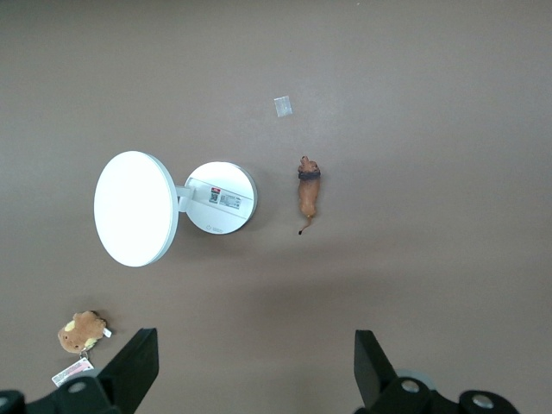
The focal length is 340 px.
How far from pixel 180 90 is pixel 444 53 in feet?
1.395

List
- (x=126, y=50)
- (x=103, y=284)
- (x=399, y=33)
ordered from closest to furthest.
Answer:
1. (x=399, y=33)
2. (x=126, y=50)
3. (x=103, y=284)

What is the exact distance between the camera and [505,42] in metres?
0.505

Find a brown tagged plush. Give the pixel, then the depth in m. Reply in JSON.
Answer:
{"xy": [81, 332], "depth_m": 0.597}

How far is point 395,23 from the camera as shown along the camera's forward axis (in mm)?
515

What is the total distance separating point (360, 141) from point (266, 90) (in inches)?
6.79

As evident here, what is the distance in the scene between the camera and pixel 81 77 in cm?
56.8

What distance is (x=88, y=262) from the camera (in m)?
0.606

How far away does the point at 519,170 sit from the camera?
524 millimetres

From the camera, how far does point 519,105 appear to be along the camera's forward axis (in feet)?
1.683

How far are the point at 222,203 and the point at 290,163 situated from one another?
0.425ft

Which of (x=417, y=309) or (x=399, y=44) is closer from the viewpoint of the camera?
(x=399, y=44)

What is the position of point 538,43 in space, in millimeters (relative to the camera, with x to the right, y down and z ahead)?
(392, -252, 501)

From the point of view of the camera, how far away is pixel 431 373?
22.57 inches

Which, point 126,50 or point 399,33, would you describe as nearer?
point 399,33

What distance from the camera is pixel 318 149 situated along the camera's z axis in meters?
0.548

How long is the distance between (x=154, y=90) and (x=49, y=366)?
22.00 inches

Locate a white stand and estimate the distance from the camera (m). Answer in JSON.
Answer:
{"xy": [222, 198], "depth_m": 0.544}

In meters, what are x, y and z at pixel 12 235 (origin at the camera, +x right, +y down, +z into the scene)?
(-0.492, 0.046, 0.613)
